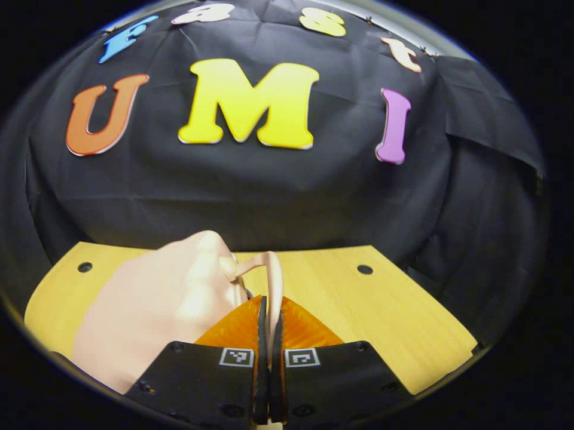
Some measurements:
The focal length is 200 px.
Which is closest to the camera between the point at x=268, y=121 and the point at x=412, y=150?
the point at x=268, y=121
Between the point at x=189, y=217 and the point at x=269, y=250, which is nearer the lens?
the point at x=189, y=217
Please estimate how far the point at x=317, y=279 lies from the point at x=412, y=150.
594 mm
Could you work out the distance between the point at x=268, y=121 and the point at x=362, y=214?
420 mm
how far away is the point at x=317, y=279 from the camera in this shot
446 mm
